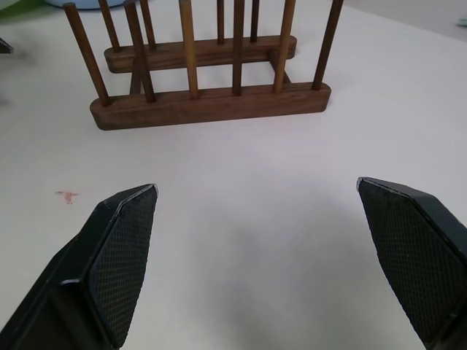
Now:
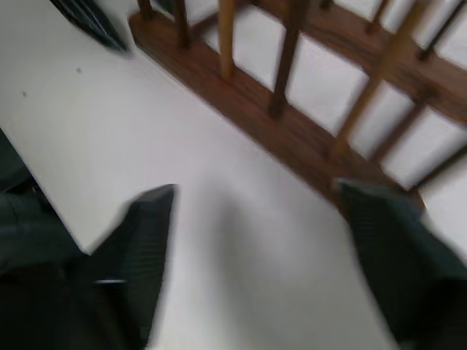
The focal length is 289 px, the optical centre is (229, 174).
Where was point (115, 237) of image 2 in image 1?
on the gripper
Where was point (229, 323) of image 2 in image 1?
out of view
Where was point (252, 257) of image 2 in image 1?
out of view
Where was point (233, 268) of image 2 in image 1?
out of view
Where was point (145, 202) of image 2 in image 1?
on the gripper
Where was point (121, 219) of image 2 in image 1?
on the gripper
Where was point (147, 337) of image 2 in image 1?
on the gripper
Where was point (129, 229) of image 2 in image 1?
on the gripper
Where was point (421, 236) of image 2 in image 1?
on the gripper
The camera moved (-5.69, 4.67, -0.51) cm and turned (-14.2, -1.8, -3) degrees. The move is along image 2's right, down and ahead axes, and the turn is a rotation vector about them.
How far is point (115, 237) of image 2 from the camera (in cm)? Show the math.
In image 1: it moves with the camera, so can't triangulate
Depth ~ 6.8 cm
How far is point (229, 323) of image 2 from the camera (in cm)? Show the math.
In image 1: out of view, so can't triangulate
Depth ~ 12.5 cm
